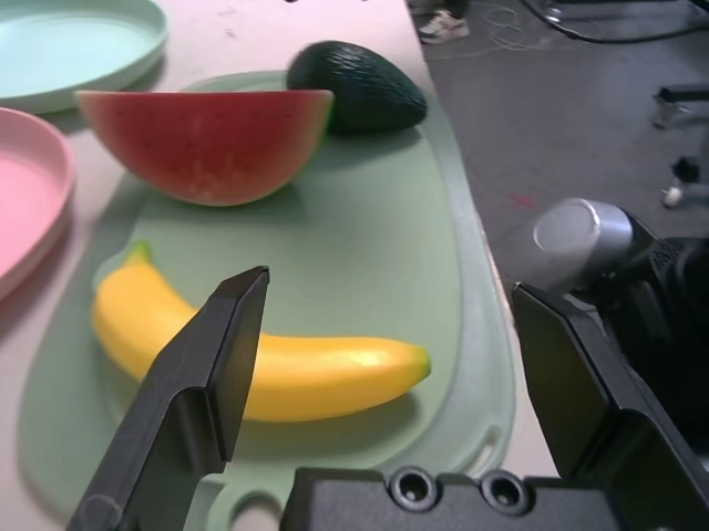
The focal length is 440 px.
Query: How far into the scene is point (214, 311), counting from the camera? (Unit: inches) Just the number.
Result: 3.8
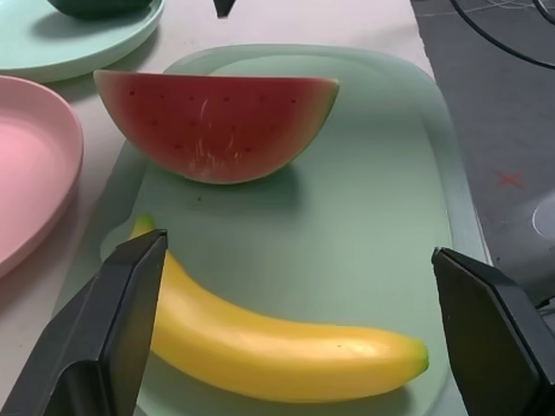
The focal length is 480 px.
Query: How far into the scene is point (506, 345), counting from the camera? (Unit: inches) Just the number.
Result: 3.5
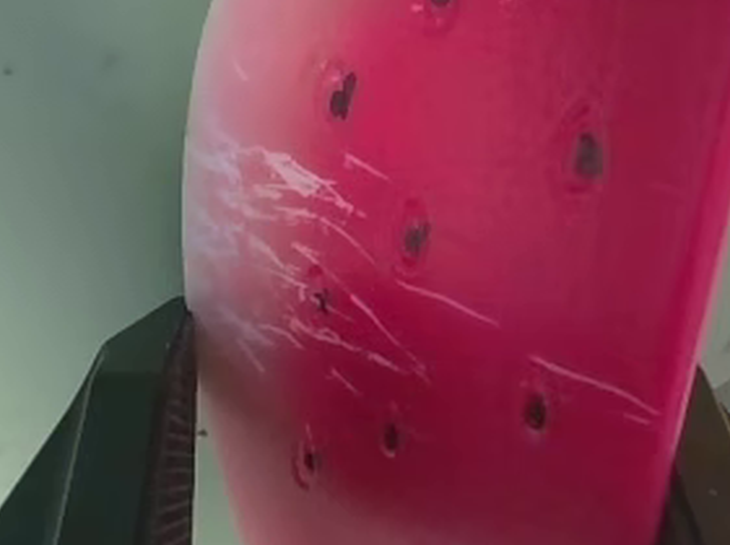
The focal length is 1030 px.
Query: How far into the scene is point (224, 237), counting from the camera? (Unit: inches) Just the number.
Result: 4.4
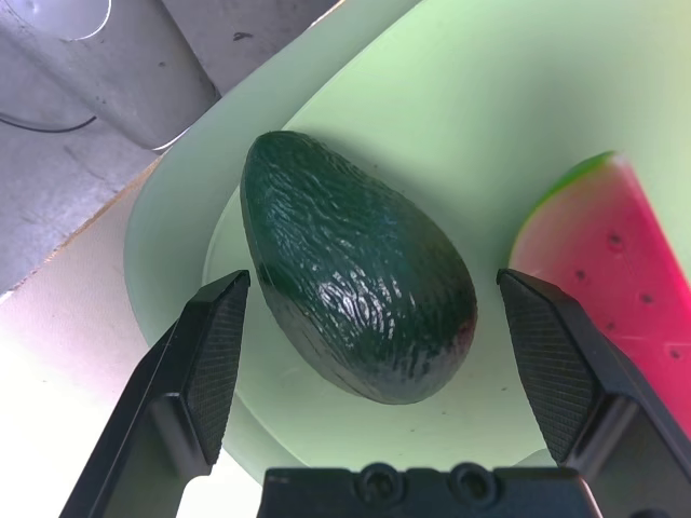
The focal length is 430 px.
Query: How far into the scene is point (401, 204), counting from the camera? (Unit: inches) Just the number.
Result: 4.8
